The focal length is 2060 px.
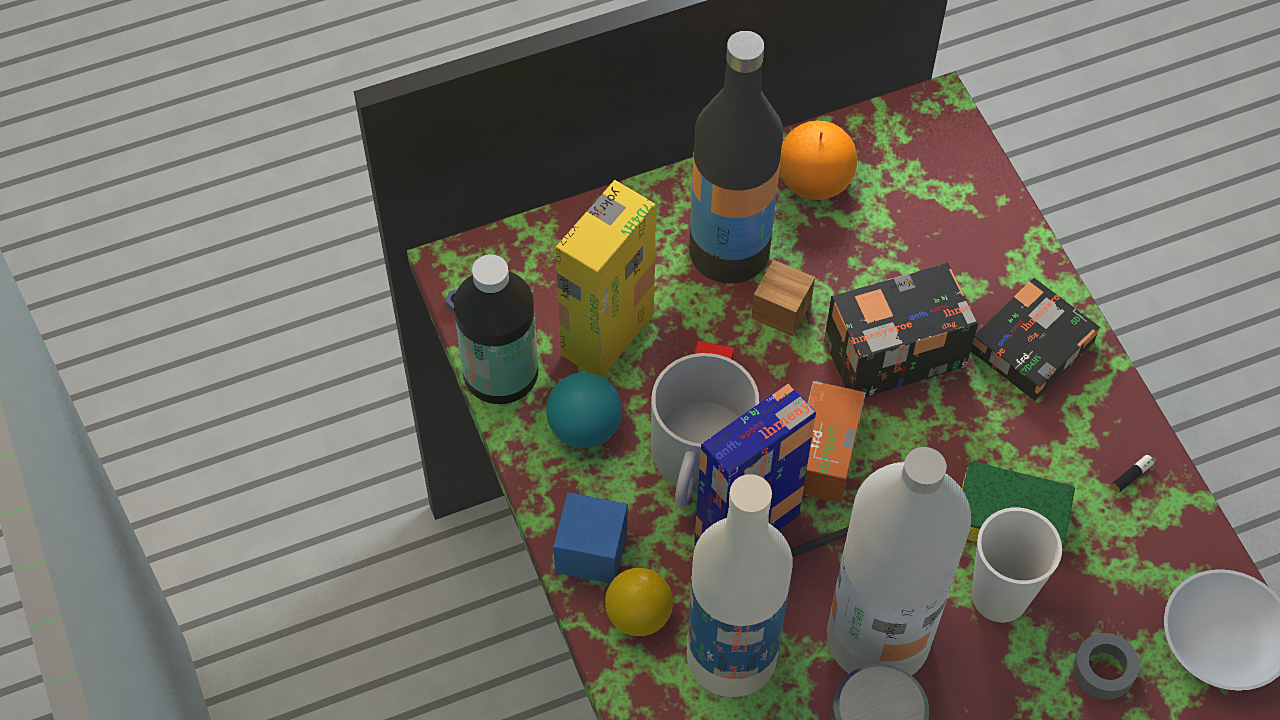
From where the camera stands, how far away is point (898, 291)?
181.9cm

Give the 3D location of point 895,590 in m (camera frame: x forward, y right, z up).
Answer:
(1.552, 0.193, -0.174)

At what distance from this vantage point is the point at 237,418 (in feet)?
8.53

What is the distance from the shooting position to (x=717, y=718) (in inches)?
66.85

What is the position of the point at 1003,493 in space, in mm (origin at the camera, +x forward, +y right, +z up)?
(1769, 313, -115)

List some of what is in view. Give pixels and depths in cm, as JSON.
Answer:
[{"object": "ball", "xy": [639, 601], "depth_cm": 169.1}, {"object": "box", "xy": [606, 278], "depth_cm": 173.2}]

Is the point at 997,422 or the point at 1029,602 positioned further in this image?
the point at 997,422

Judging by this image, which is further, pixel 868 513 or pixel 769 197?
pixel 769 197

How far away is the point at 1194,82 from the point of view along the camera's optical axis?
9.454 feet

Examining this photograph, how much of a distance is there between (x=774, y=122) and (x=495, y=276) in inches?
10.73

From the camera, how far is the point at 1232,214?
109.00 inches

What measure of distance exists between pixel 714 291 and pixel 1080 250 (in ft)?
3.22

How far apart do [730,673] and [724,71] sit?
0.62 metres

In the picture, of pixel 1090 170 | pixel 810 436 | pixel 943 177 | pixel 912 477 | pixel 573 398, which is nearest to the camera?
pixel 912 477

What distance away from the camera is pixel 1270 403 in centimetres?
262.1

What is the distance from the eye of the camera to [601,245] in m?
1.72

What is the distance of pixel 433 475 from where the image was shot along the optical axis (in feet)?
7.98

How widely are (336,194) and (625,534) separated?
1.14 metres
